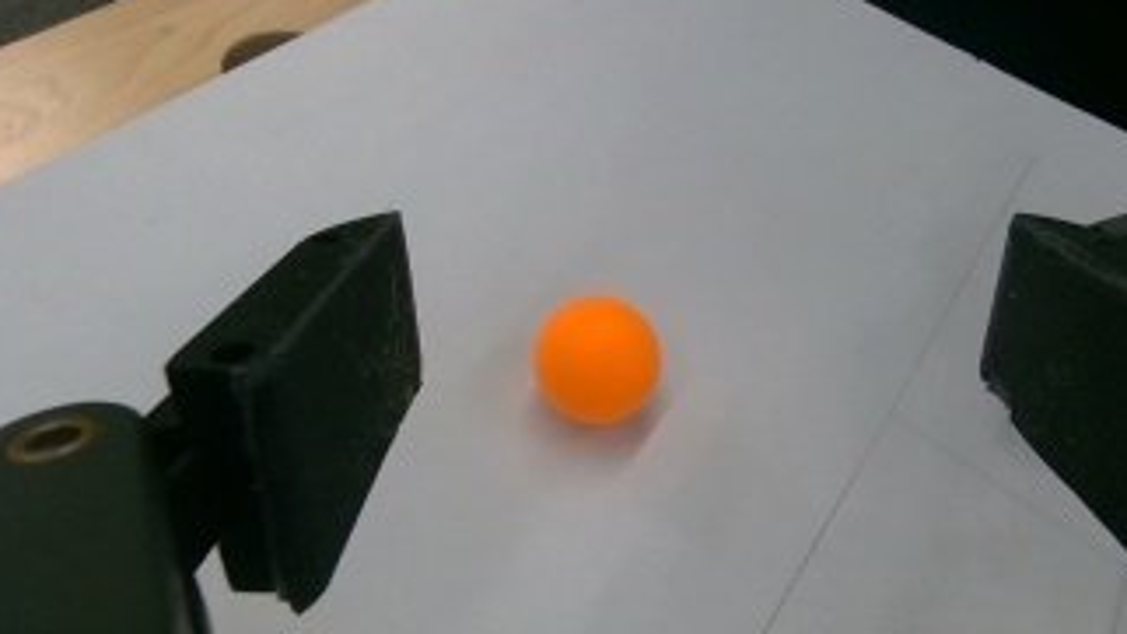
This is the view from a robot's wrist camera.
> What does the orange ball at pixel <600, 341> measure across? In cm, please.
3.7
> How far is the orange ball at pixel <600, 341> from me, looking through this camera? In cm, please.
22.7
